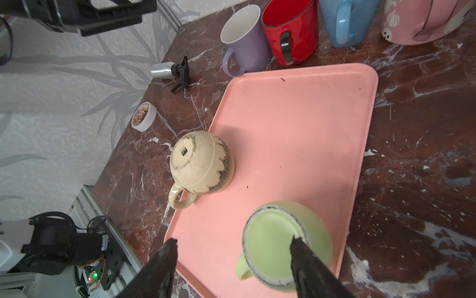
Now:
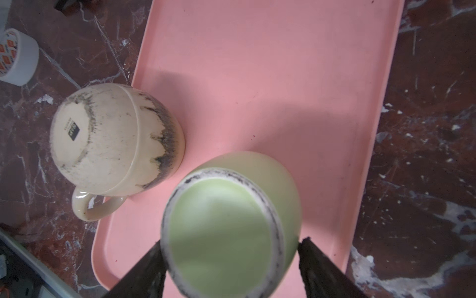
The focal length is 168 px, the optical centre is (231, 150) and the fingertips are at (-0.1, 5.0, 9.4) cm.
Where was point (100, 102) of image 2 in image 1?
[198, 138]
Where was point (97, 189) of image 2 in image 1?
[188, 183]
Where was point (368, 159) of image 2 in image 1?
[356, 183]
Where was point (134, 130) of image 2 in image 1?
[211, 153]
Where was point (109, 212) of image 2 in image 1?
[183, 207]
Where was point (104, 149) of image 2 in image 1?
[197, 160]
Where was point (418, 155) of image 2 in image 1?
[398, 185]
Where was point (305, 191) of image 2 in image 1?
[315, 206]
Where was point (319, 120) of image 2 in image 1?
[325, 158]
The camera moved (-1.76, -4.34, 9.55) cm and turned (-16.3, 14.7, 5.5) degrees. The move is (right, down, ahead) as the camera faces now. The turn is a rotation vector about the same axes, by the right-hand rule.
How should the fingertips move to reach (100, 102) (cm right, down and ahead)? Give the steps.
Match in image 1: (198, 138)
Lens distortion: small
With the camera's turn undone = (198, 138) rotated by (16.3, -14.7, -5.5) degrees = (142, 90)
Shift in x = 142 - 100 = 42 px
Pixels from centre = 142 - 231 = -89 px
Depth = (focal length · move right - pixels from centre · move ahead) / shift = (168 · (-1.76) - (-89) · 9.55) / 42 = (-295.68 - (-849.95)) / 42 = 554.27 / 42 = 13.2 cm
Right of the camera ≈ -10.4 cm
Down from the camera ≈ -3.5 cm
From the fingertips = (right, down, depth) - fingertips = (-10.4, -3.5, 13.2) - (-0.1, 5.0, 9.4) = (-10.3, -8.5, 3.8) cm
Between the fingers? no
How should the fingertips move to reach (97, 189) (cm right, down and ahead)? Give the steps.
Match in image 1: (188, 183)
Lens distortion: small
With the camera's turn undone = (188, 183) rotated by (16.3, -14.7, -5.5) degrees = (140, 142)
Shift in y = 142 - 189 = -47 px
Pixels from centre = 142 - 150 = -8 px
Depth = (focal length · move down - pixels from centre · move ahead) / shift = (168 · (-4.34) - (-8) · 9.55) / (-47) = (-729.12 - (-76.4)) / (-47) = -652.72 / (-47) = 13.9 cm
Right of the camera ≈ -11.1 cm
Down from the camera ≈ 3.0 cm
From the fingertips = (right, down, depth) - fingertips = (-11.1, 3.0, 13.9) - (-0.1, 5.0, 9.4) = (-11.0, -2.0, 4.5) cm
Between the fingers? no
